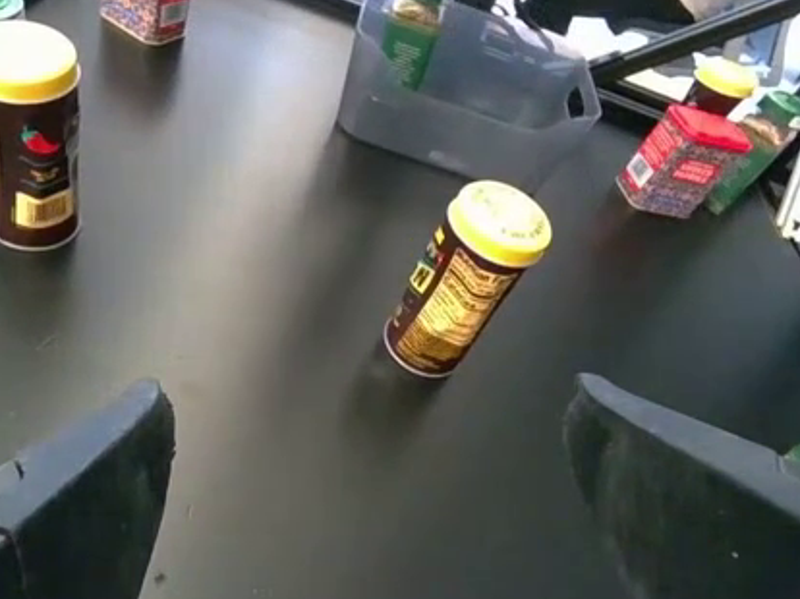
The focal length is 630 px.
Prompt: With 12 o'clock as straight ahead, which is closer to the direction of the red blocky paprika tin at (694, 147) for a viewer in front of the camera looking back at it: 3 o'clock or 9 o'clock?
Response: 9 o'clock.

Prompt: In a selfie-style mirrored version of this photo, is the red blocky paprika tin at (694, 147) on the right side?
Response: No.

